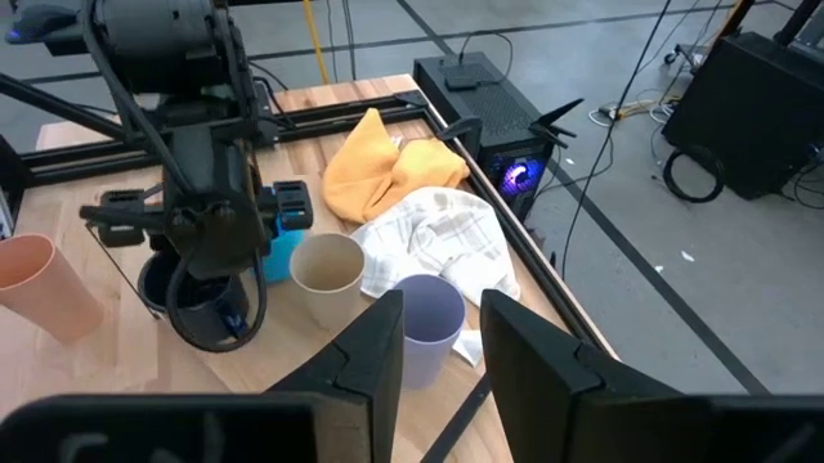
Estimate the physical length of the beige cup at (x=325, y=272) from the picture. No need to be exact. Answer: Approximately 5 in.
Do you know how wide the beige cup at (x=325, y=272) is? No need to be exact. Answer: Approximately 3 in.
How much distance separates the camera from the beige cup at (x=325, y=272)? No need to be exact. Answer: Maybe 20 in.
